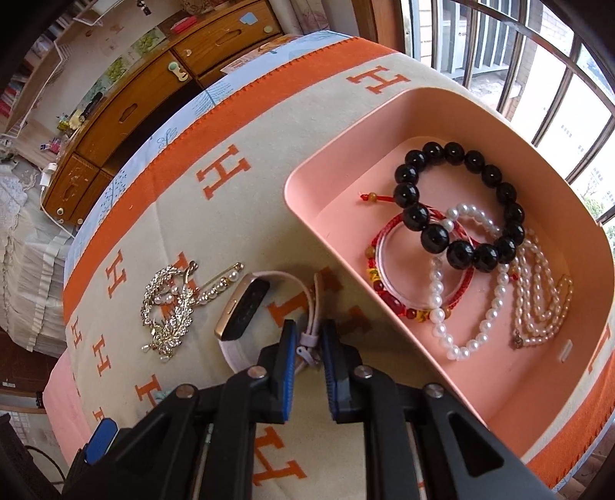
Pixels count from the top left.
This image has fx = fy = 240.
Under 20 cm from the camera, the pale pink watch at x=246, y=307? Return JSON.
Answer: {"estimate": true}
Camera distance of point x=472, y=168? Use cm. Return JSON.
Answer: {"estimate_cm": 11.7}
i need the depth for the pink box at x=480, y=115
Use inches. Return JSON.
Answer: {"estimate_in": 3.5}
